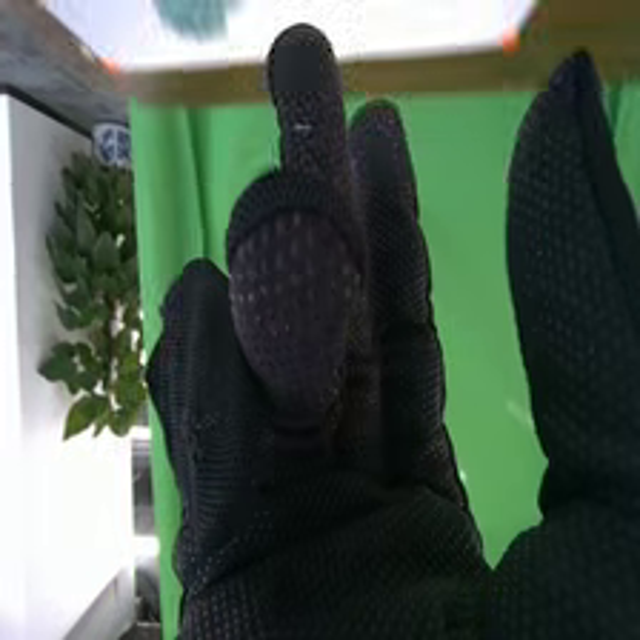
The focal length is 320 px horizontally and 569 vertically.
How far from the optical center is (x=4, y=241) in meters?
2.070

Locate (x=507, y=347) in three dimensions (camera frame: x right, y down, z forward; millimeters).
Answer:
(628, 57, 1094)

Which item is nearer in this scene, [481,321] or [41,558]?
[481,321]

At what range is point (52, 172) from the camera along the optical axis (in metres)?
2.289

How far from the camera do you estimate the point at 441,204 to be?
1.078 meters

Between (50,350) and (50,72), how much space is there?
3.531ft

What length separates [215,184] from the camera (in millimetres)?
1186

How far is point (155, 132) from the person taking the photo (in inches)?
44.85

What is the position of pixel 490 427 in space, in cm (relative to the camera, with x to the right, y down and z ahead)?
(57.4, 21.2, 110.4)

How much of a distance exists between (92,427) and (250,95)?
2.774m

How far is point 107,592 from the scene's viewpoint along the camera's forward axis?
110.50 inches

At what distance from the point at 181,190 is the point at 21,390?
6.135 feet

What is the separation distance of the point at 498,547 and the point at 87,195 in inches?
111.31

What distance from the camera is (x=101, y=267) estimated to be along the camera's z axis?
7.742 ft

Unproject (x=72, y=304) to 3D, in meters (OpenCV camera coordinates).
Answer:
(-1.832, -0.055, 2.342)

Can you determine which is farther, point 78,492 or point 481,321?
point 78,492

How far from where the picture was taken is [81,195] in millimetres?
2331

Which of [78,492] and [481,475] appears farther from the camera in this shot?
[78,492]

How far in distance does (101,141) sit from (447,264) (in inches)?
100.87

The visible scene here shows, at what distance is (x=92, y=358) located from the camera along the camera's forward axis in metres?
2.403

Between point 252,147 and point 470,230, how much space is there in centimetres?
77.3
